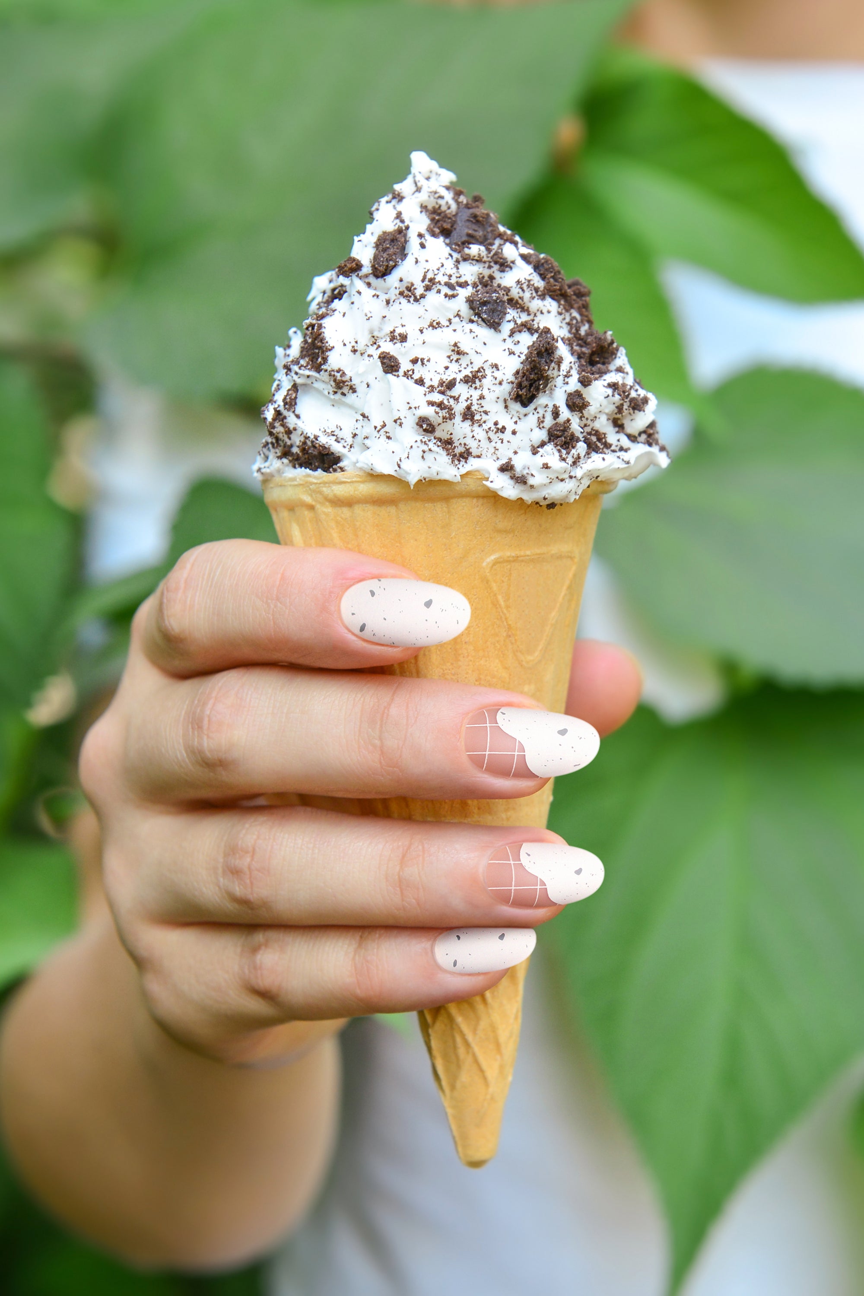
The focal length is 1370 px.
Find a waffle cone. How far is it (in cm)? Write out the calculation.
Location: (492, 655)
Endpoints: (451, 484), (492, 1152)
Apparent size = sqrt((492 - 451)**2 + (1152 - 484)**2) = 669 px
True size ~ 10.8 cm
Depth = focal length * true size / apparent size = 1370 * 10.8 / 669 = 22.1 cm
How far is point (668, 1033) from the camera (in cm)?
28.8
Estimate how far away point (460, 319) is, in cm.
21.0
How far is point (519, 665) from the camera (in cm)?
22.3
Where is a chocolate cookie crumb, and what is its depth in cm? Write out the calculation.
Location: (535, 368)
Endpoints: (519, 403), (551, 329)
Apparent size = sqrt((551 - 519)**2 + (403 - 329)**2) = 81 px
True size ~ 1.2 cm
Depth = focal length * true size / apparent size = 1370 * 1.2 / 81 = 20.3 cm
